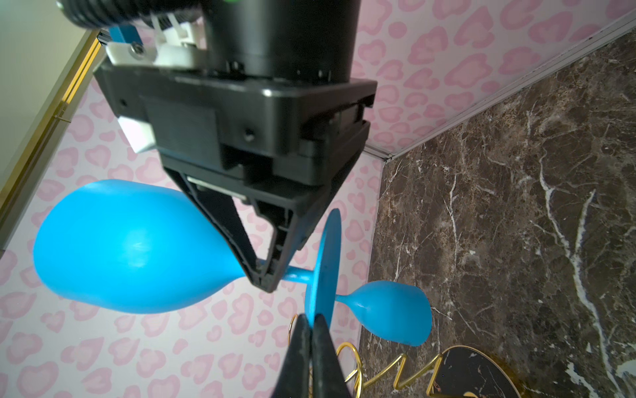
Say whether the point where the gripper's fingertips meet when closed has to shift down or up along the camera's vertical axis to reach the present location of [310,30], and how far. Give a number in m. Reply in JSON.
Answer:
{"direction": "up", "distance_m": 0.097}

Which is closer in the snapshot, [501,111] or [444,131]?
[501,111]

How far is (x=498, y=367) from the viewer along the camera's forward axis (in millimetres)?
329

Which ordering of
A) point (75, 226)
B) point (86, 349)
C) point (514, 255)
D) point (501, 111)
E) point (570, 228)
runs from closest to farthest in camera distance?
1. point (75, 226)
2. point (570, 228)
3. point (514, 255)
4. point (501, 111)
5. point (86, 349)

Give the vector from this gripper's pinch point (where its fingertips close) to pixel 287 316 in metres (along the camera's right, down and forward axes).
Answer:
(-0.071, 0.284, 0.578)

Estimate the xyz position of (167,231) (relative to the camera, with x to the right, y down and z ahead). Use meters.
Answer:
(-0.080, 0.017, 0.124)

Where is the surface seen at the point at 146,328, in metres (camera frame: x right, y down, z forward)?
(-0.421, 0.313, 0.571)

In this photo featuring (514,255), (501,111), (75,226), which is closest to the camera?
(75,226)

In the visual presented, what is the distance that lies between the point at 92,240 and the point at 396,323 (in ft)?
1.085

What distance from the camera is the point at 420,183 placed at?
2.035ft

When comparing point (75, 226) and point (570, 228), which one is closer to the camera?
point (75, 226)

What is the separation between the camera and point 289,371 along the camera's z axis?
65 mm

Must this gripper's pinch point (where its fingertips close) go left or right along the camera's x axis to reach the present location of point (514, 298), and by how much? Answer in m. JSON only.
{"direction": "right", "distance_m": 0.321}

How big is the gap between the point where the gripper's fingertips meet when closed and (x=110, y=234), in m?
0.109

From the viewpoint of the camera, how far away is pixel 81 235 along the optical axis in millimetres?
111

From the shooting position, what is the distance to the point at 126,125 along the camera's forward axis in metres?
0.073

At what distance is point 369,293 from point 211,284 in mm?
251

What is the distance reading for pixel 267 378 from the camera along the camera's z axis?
0.627 m

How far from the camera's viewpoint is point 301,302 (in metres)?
0.692

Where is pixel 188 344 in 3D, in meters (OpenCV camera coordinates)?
(-0.324, 0.362, 0.591)

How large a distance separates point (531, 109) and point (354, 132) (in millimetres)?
505

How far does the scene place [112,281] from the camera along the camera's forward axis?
0.113 m

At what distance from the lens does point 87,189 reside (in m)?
0.124

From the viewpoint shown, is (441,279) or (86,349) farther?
(86,349)

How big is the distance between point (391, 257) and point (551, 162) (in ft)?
1.304

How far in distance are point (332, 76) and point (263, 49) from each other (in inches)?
0.96

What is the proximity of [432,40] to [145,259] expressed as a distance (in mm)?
595
